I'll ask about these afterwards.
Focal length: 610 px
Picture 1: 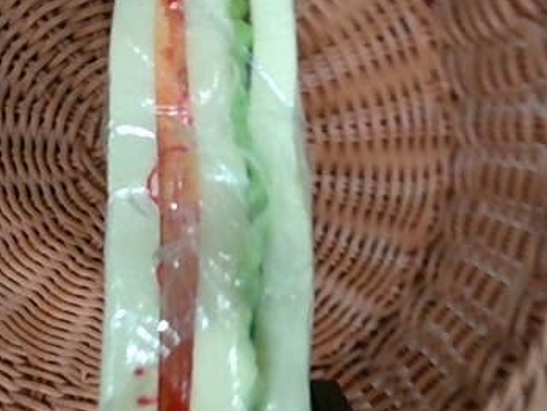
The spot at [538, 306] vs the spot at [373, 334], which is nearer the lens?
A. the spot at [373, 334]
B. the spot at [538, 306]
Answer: B.
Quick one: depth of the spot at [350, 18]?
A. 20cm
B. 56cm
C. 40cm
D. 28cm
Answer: A.
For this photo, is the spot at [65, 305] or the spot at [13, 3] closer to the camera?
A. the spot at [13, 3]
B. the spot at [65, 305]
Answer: A.
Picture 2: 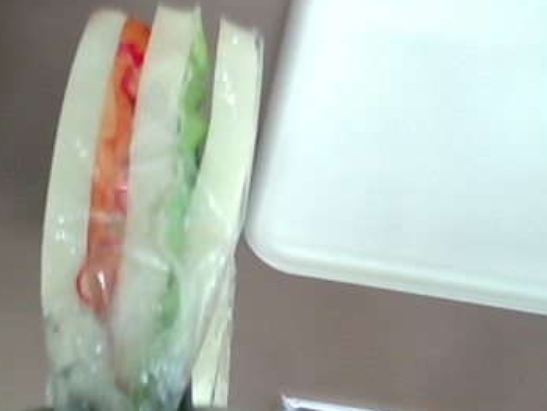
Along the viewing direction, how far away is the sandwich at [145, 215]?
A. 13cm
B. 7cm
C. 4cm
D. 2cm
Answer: A.
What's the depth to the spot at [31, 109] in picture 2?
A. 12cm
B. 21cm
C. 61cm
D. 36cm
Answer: D.
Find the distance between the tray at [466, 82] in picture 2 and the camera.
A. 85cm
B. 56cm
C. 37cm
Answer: C.
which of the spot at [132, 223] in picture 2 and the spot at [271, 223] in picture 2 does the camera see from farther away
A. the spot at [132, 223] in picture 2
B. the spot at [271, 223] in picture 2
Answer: B.
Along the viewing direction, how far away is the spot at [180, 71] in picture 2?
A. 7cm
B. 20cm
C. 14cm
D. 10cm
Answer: C.
